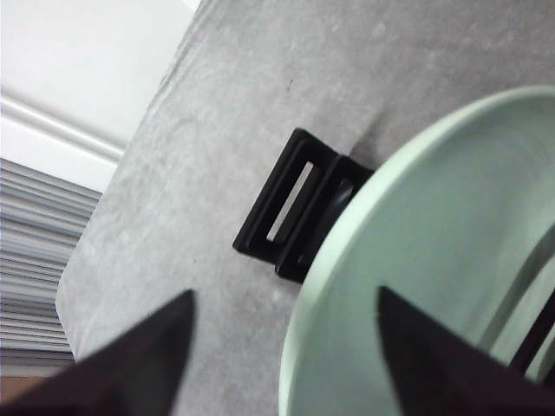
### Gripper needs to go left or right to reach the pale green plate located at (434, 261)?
right

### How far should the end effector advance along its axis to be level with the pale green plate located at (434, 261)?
~1.8 in

